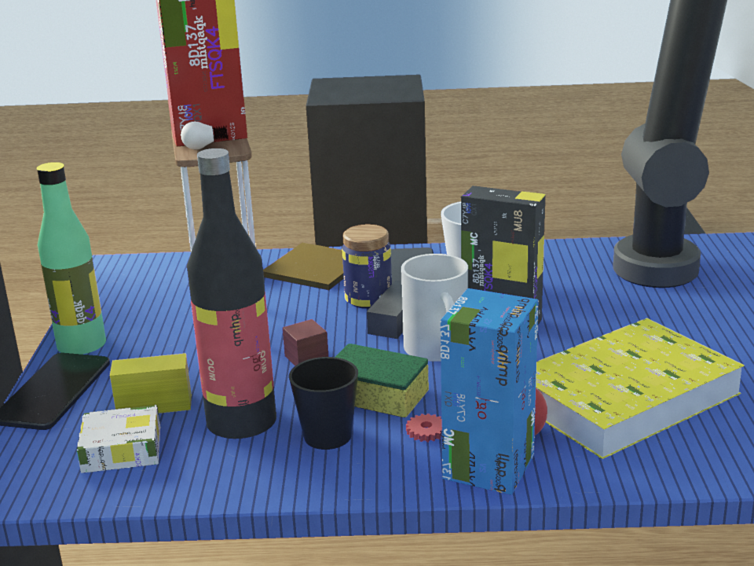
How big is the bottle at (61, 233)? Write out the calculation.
Physical span ≈ 23.7 cm
Edges: (49, 163), (82, 354)
Apparent span = √((82 − 49)² + (354 − 163)²) = 194 px
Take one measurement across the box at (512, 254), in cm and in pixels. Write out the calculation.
Physical span ≈ 9.9 cm
Edges: (461, 253), (542, 256)
Apparent span = √((542 − 461)² + (256 − 253)²) = 81 px
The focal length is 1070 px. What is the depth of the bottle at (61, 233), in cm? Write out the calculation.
Distance from the camera = focal length × physical span / apparent span = 1070 × 23.7 / 194 = 130.7 cm
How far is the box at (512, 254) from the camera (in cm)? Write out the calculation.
Distance from the camera = focal length × physical span / apparent span = 1070 × 9.9 / 81 = 130.8 cm
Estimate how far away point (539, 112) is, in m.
5.216
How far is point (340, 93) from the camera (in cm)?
270.8
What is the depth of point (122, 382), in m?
1.150
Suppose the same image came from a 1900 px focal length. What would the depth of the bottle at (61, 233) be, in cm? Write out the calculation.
Distance from the camera = focal length × physical span / apparent span = 1900 × 23.7 / 194 = 232.1 cm
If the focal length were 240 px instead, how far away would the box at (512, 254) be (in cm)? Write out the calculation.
Distance from the camera = focal length × physical span / apparent span = 240 × 9.9 / 81 = 29.3 cm
